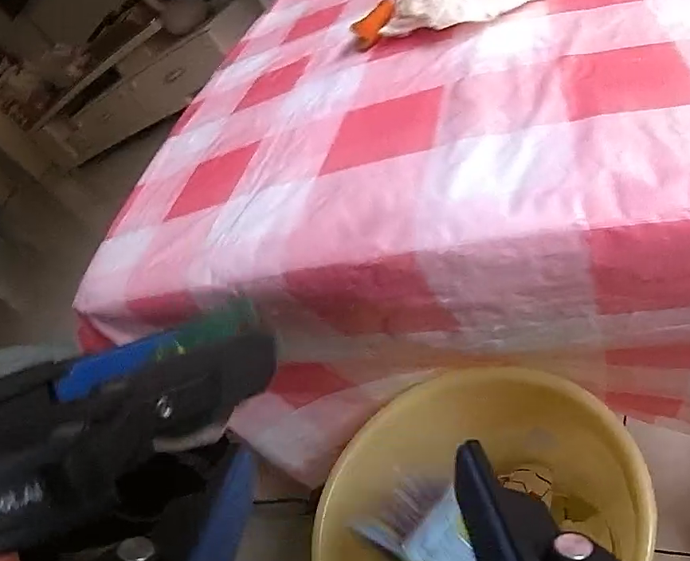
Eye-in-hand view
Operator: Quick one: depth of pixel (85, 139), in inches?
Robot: 88.5 in.
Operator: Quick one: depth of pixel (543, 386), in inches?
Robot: 11.1 in.
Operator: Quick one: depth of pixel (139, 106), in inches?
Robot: 74.6 in.
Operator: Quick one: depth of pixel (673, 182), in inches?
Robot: 4.8 in.
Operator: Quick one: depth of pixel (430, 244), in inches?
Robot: 6.3 in.
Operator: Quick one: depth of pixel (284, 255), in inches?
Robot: 7.6 in.
